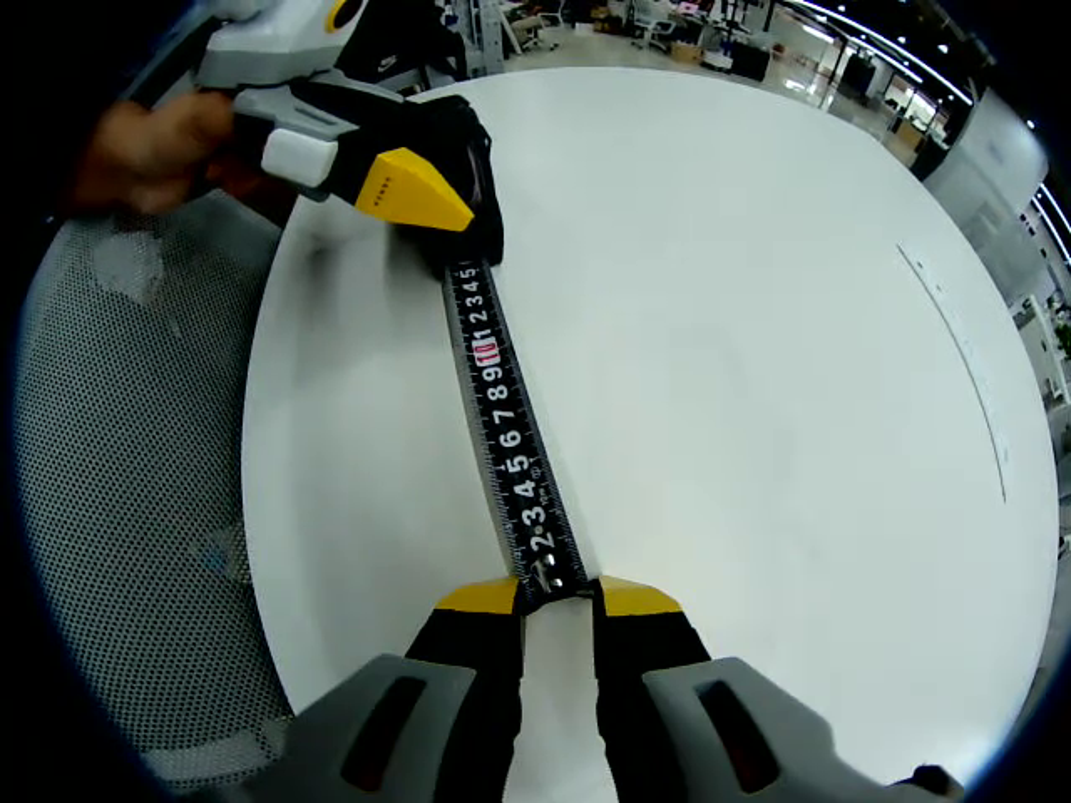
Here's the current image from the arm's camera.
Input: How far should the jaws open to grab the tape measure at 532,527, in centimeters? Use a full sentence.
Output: A gripper closing on the tape measure at 532,527 needs an opening of about 2.5 centimeters.
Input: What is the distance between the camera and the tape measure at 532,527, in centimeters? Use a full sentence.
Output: The tape measure at 532,527 sits 12.1 centimeters from the camera.
